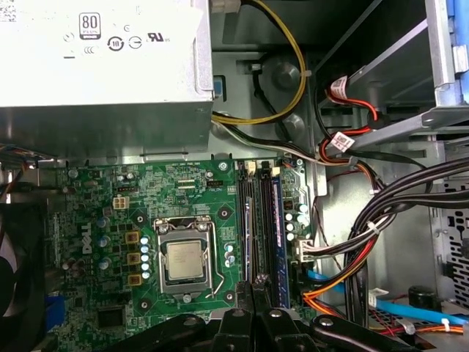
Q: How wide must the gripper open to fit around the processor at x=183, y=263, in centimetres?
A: 3.1 centimetres wide.
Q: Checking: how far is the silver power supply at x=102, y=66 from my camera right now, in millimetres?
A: 122 millimetres or so.
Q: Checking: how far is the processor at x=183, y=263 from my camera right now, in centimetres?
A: It's roughly 25.3 centimetres from the lens.
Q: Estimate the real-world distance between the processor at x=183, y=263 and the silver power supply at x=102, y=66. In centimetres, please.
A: Roughly 17.9 centimetres.
